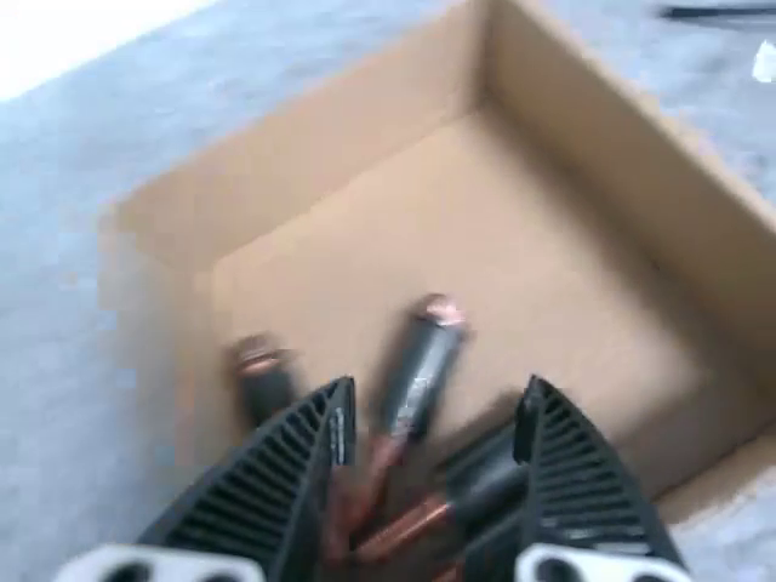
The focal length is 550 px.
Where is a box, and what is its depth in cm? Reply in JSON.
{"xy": [480, 166], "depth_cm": 21.0}
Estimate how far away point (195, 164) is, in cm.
17.3
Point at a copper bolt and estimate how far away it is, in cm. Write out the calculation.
Position in the image: (429, 512)
Opposite edges: (361, 561), (447, 500)
Size in pixels = √((447 − 361)² + (561 − 500)²) = 105 px
True size ≈ 3.1 cm
Distance from the camera = focal length × true size / size in pixels = 550 × 3.1 / 105 = 16.2 cm
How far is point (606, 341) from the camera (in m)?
0.175
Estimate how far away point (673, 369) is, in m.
0.167
